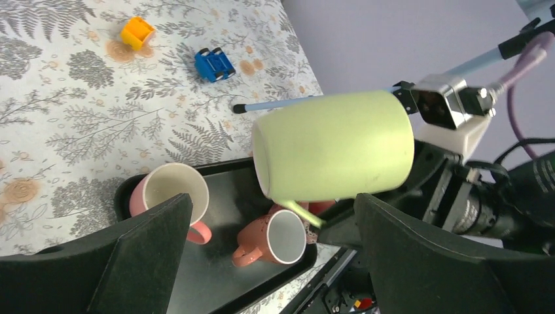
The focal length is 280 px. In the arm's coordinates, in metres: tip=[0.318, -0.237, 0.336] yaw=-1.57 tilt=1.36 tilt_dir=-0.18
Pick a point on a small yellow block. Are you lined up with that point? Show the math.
Small yellow block: pixel (137, 31)
Spot straight below the gripper: (122, 248)
Offset right in the image ≈ -0.057 m, after correcting for the viewing angle (in raw pixels, the point is right of the landing spot)
Offset up in the image ≈ 0.315 m
Image right, in the arm's axes = (cos(yaw), sin(yaw)) = (cos(-1.57), sin(-1.57)) = (0.001, -1.000)
Image up, in the arm's axes = (-sin(yaw), cos(yaw)) = (1.000, 0.001)
Move = offset right × image right + offset up × image up = -0.057 × (0.001, -1.000) + 0.315 × (1.000, 0.001) = (0.315, 0.057) m
Target = tip + move = (0.318, -0.237) + (0.315, 0.057) = (0.633, -0.180) m
Length of the move = √(0.315² + 0.057²) = 0.320 m
Lined up (within 0.02 m)? 0.320 ≥ 0.02, so no
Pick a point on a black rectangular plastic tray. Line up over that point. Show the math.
Black rectangular plastic tray: pixel (209, 275)
Spot straight below the gripper: (122, 248)
Offset right in the image ≈ 0.134 m
Offset up in the image ≈ -0.030 m
Image right, in the arm's axes = (cos(yaw), sin(yaw)) = (cos(-1.57), sin(-1.57)) = (0.001, -1.000)
Image up, in the arm's axes = (-sin(yaw), cos(yaw)) = (1.000, 0.001)
Move = offset right × image right + offset up × image up = 0.134 × (0.001, -1.000) + (-0.030) × (1.000, 0.001) = (-0.030, -0.134) m
Target = tip + move = (0.318, -0.237) + (-0.030, -0.134) = (0.288, -0.371) m
Length of the move = √((-0.030)² + (-0.134)²) = 0.137 m
Lined up before moving (within 0.02 m)? 0.137 ≥ 0.02, so no
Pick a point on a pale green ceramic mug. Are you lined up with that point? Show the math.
Pale green ceramic mug: pixel (334, 146)
Spot straight below the gripper: (122, 248)
Offset right in the image ≈ 0.039 m
Offset up in the image ≈ 0.037 m
Image right, in the arm's axes = (cos(yaw), sin(yaw)) = (cos(-1.57), sin(-1.57)) = (0.001, -1.000)
Image up, in the arm's axes = (-sin(yaw), cos(yaw)) = (1.000, 0.001)
Move = offset right × image right + offset up × image up = 0.039 × (0.001, -1.000) + 0.037 × (1.000, 0.001) = (0.037, -0.039) m
Target = tip + move = (0.318, -0.237) + (0.037, -0.039) = (0.355, -0.276) m
Length of the move = √(0.037² + (-0.039)²) = 0.054 m
Lined up (within 0.02 m)? 0.054 ≥ 0.02, so no
